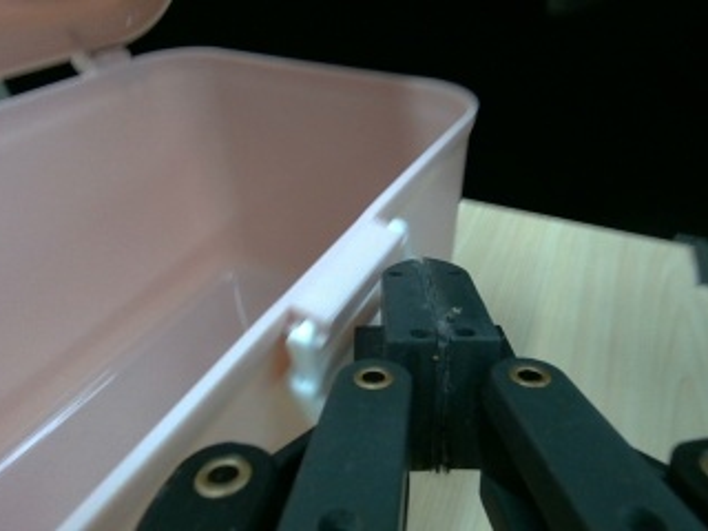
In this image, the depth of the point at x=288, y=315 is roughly 9 cm.
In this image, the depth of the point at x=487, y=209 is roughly 34 cm.
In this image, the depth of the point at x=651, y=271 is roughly 28 cm.
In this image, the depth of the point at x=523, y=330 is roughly 25 cm.
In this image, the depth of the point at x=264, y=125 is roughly 23 cm.
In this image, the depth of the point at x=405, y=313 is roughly 8 cm.
